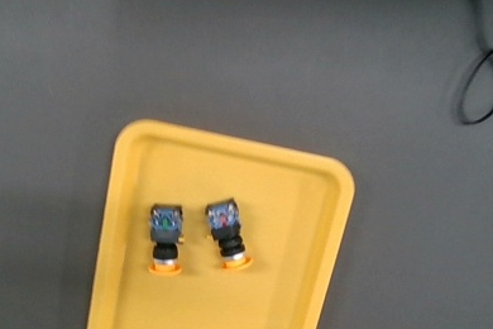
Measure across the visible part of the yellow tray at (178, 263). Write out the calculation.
Real size ≈ 26.5 cm
Edges: (100, 247), (324, 295)
Apparent size = sqrt((324 - 100)^2 + (295 - 247)^2) = 229 px
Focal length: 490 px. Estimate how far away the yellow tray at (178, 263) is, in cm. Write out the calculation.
Distance = focal length * real size / apparent size = 490 * 26.5 / 229 = 56.7 cm
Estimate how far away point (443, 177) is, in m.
0.549
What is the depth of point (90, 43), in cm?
54.3
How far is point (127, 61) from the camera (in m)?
0.544
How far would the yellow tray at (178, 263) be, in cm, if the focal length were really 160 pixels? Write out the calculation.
Distance = focal length * real size / apparent size = 160 * 26.5 / 229 = 18.5 cm
